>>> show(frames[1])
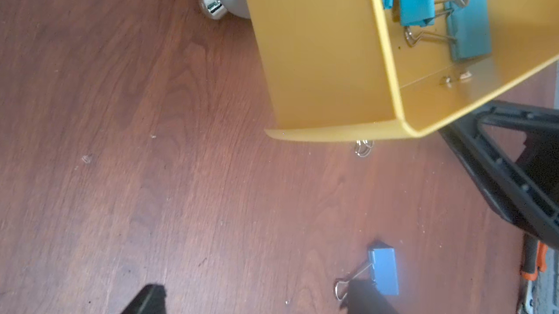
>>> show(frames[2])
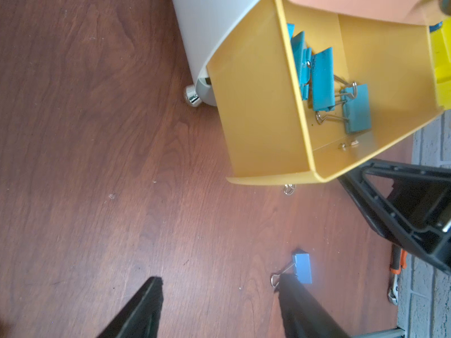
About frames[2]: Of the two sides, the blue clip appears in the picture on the right.
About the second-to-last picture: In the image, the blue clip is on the right.
